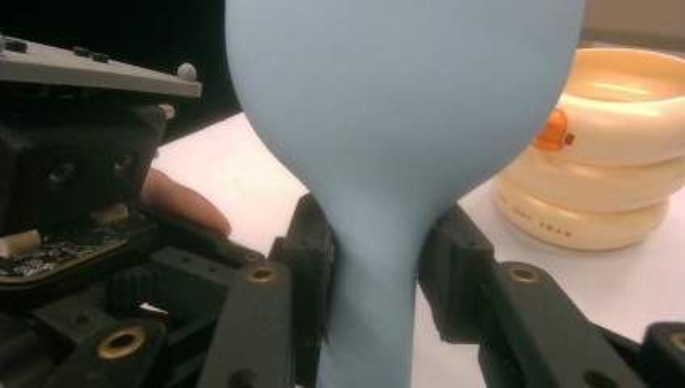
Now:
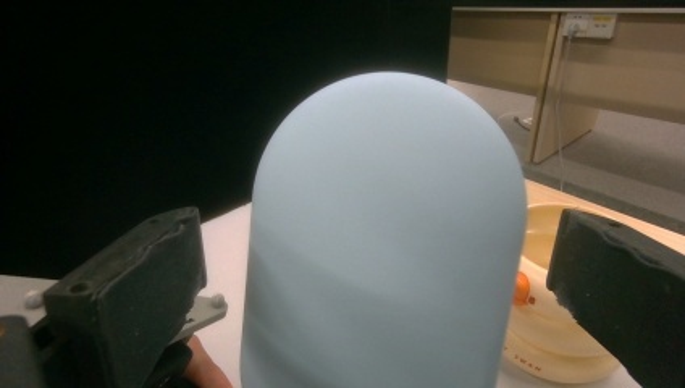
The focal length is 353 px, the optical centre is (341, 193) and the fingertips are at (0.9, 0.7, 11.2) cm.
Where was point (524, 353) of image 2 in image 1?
[536, 211]
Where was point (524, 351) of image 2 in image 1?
[535, 209]
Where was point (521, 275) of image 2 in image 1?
[559, 112]
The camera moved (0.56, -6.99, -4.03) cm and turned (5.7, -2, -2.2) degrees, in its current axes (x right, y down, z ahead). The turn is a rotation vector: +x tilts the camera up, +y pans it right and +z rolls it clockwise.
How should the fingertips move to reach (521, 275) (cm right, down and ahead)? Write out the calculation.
Match in image 1: (559, 112)
Lens distortion: small
With the camera's turn undone = (559, 112) rotated by (-5.7, 2, 2.2) degrees = (575, 156)
Disparity in y = 156 - 275 = -119 px
Pixels from centre = 156 - 193 = -37 px
Depth = (focal length * move down - pixels from centre * move ahead) / disparity = (353 * (-6.99) - (-37) * (-4.03)) / (-119) = (-2467.47 - 149.11) / (-119) = -2616.58 / (-119) = 22.0 cm
Right of the camera = (x - centre x) * depth / focal length = (521 - 341) * 22.0 / 353 = 11.2 cm
Down from the camera = (y - centre y) * depth / focal length = (275 - 193) * 22.0 / 353 = 5.1 cm
From the fingertips = (right, down, depth) - fingertips = (11.2, 5.1, 22.0) - (0.9, 0.7, 11.2) = (10.3, 4.4, 10.8) cm
Between the fingers? no
